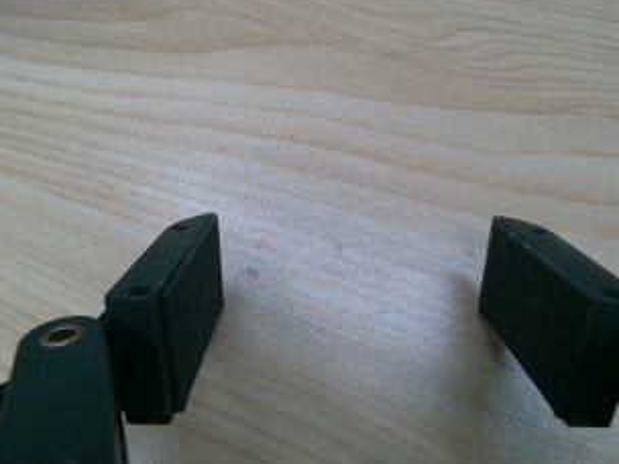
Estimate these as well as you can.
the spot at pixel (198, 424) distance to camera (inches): 4.8
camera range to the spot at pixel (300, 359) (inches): 5.0
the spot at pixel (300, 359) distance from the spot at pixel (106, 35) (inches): 6.3
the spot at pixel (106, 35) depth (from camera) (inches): 7.4
